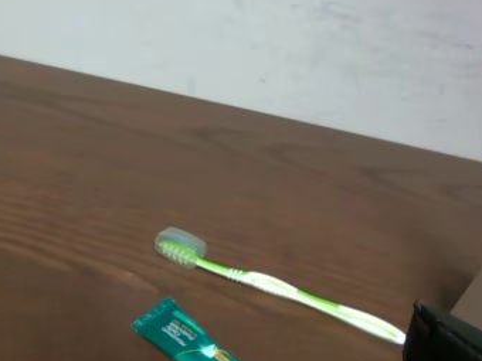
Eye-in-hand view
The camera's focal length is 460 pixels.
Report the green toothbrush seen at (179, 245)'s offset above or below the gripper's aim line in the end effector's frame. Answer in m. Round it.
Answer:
It's 0.14 m down in the gripper's frame.
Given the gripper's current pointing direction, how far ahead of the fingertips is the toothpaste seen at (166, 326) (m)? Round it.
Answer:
0.15 m more.
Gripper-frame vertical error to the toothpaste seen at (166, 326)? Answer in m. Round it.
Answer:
Go 0.14 m down.
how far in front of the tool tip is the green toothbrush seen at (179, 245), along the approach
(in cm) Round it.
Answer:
22 cm or so.
